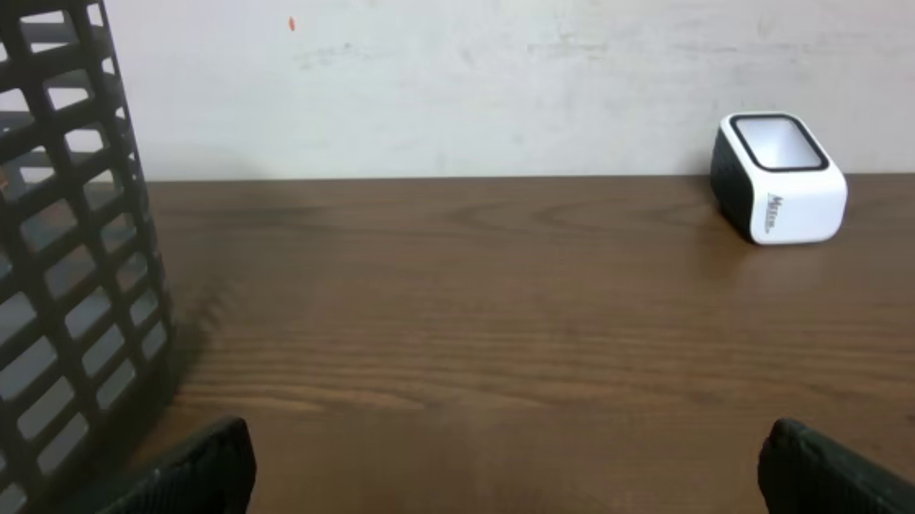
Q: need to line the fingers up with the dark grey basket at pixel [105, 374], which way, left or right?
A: left
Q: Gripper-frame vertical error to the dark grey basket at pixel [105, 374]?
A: down 107 mm
